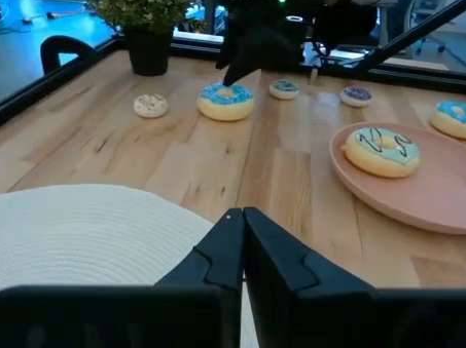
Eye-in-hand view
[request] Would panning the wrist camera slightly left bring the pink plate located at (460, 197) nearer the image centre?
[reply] No.
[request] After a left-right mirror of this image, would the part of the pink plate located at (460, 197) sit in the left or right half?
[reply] Left.
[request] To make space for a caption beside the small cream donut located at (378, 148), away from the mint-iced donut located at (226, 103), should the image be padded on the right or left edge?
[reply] Right.
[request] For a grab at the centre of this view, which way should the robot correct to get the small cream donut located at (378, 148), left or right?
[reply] Right.
